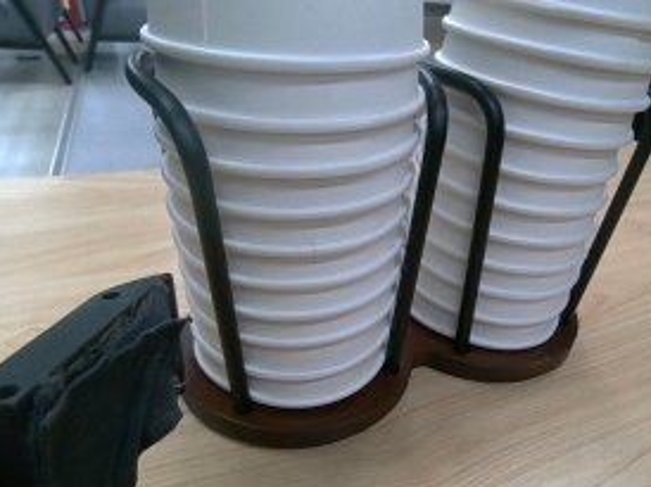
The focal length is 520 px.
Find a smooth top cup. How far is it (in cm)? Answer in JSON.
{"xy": [298, 29], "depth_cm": 12.6}
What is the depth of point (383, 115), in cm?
14.6
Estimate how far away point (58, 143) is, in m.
2.05
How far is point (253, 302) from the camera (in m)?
0.17
